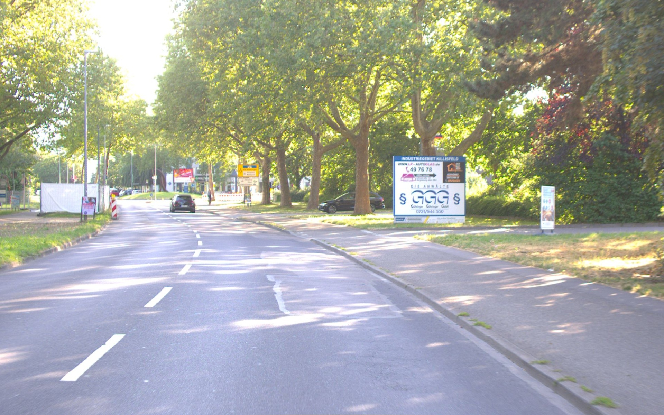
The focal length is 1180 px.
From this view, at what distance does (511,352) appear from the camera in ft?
38.2

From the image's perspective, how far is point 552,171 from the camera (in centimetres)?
4458

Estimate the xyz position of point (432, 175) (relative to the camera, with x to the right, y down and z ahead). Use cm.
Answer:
(429, -116, 4969)

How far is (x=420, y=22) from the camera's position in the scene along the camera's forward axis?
43952mm

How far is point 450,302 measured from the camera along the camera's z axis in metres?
16.6

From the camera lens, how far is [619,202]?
42976 mm

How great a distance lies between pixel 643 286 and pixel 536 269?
544cm

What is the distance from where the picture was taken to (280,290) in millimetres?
18489

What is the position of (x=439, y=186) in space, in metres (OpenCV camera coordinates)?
(4.60, -0.68, 49.78)

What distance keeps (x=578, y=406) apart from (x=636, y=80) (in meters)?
12.7

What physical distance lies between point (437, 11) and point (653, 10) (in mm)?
26552

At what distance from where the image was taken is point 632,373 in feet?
32.5

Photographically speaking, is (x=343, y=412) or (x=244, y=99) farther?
(x=244, y=99)

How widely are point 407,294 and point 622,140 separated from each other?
25.3m

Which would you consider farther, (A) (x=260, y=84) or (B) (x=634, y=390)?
(A) (x=260, y=84)

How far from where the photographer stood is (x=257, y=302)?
16452 mm

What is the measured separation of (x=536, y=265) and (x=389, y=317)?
9.71 m

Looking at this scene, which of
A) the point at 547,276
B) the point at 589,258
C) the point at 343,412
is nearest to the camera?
the point at 343,412

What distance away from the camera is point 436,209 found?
163 feet

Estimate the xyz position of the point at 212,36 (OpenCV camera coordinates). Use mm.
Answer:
(-6439, -9119, 65090)

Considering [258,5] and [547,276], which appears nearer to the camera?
[547,276]

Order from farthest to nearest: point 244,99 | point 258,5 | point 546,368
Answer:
point 244,99
point 258,5
point 546,368

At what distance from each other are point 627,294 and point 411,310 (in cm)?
360
